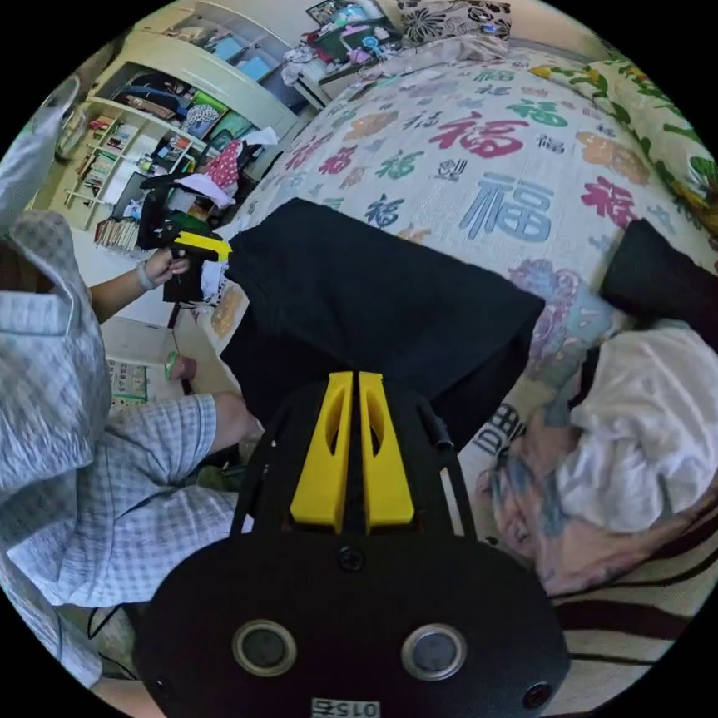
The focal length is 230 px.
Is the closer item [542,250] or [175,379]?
[542,250]

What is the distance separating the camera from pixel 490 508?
0.23 m

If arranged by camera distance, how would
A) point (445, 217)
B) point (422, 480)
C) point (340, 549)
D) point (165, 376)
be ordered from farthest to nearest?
point (165, 376) → point (445, 217) → point (422, 480) → point (340, 549)

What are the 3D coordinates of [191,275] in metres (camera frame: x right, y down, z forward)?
(-0.578, -0.302, 0.671)

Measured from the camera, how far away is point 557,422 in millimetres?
193

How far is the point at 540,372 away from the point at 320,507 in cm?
29.8

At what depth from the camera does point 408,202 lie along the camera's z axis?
380 millimetres

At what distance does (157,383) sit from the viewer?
1557 mm

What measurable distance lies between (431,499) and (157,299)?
11.044 ft

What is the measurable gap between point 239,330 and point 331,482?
596 mm

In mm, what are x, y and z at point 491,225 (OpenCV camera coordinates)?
(200, -207, 295)

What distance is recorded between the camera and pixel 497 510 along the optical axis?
0.20m

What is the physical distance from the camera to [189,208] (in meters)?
1.74

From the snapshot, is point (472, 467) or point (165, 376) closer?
point (472, 467)

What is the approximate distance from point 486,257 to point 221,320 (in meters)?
0.73

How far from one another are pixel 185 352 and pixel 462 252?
8.619 feet

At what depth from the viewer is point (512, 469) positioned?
21.7cm

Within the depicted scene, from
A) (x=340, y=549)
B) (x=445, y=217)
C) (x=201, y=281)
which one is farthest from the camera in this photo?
(x=201, y=281)

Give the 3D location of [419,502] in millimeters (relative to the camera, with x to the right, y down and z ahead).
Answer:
(18, 41, 58)

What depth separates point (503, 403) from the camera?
256 millimetres

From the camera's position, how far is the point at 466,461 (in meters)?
0.26

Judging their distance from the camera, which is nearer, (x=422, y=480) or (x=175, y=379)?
(x=422, y=480)

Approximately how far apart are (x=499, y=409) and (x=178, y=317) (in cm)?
338.0
